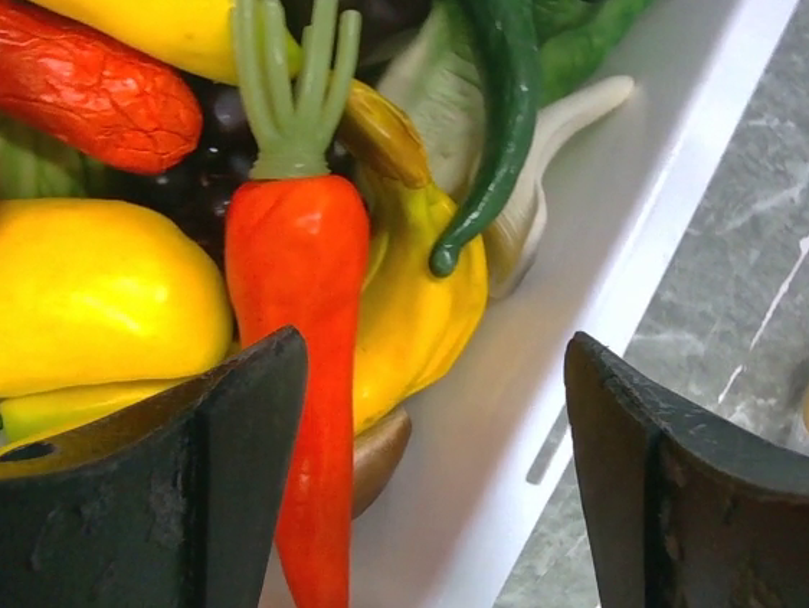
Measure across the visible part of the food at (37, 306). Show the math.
True size ≈ 5.7 cm
Edges: (25, 201), (47, 389)
Apparent size = sqrt((47 - 25)^2 + (389 - 201)^2) = 189 px
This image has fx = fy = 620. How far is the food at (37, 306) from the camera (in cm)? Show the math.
Depth = focal length * true size / apparent size = 620 * 5.7 / 189 = 18.7 cm
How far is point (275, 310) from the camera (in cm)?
17.2
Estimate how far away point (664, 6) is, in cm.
26.5
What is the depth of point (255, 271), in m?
0.171
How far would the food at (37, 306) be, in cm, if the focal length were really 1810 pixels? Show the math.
Depth = focal length * true size / apparent size = 1810 * 5.7 / 189 = 54.6 cm
